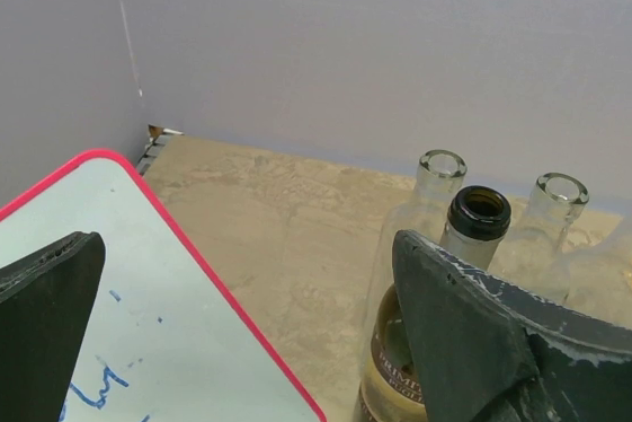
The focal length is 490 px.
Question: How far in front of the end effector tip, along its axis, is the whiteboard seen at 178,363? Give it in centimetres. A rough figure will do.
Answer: Approx. 4 centimetres.

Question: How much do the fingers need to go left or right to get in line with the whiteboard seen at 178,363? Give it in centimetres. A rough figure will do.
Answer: I'd say 5 centimetres left.

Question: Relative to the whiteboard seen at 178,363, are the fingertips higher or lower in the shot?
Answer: In the shot, the fingertips appear higher than the whiteboard seen at 178,363.

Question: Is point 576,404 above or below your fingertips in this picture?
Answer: In the picture, point 576,404 is below the fingertips.

